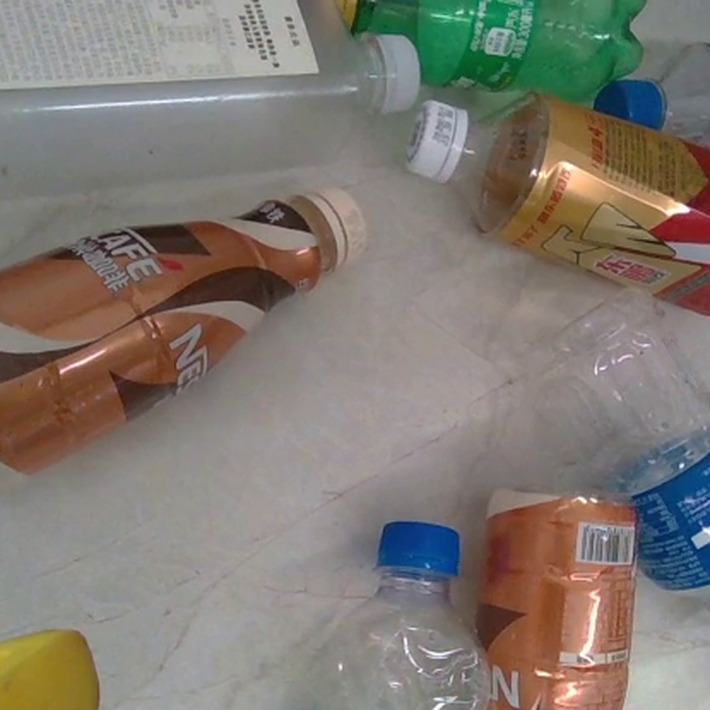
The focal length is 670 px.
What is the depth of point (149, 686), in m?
0.231
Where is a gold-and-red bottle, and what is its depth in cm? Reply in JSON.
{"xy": [642, 206], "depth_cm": 28.1}
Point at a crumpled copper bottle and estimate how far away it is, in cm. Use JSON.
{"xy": [560, 640], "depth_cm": 22.9}
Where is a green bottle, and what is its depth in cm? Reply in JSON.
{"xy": [507, 35], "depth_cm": 29.0}
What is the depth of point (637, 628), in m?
0.307
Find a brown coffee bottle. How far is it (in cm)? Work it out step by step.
Pixel: (112, 334)
Opposite edges: (106, 232), (167, 396)
Size in the image = √((167 − 106)² + (396 − 232)²) = 175 px
Physical size ≈ 5.4 cm
Depth = focal length × physical size ÷ size in the image = 670 × 5.4 ÷ 175 = 20.7 cm
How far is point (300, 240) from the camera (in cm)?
25.1
